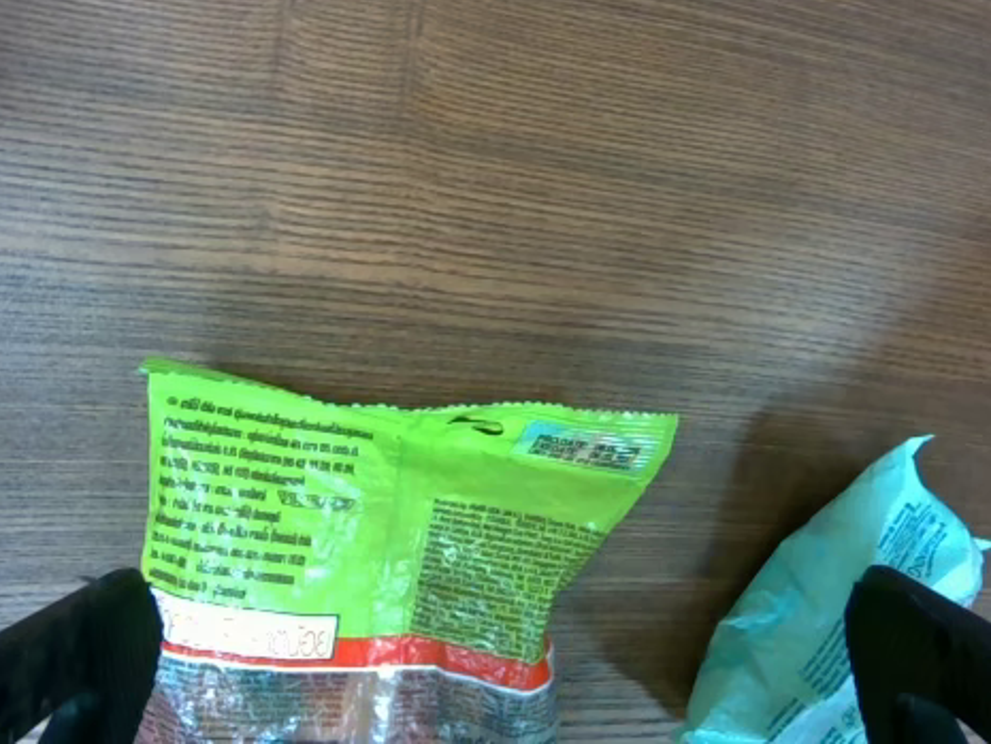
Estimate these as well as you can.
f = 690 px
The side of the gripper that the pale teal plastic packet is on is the right.
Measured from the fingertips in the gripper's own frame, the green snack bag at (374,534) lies 3.4 centimetres to the left, 4.7 centimetres down and 7.1 centimetres forward.
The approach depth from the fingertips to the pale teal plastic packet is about 7.6 centimetres.
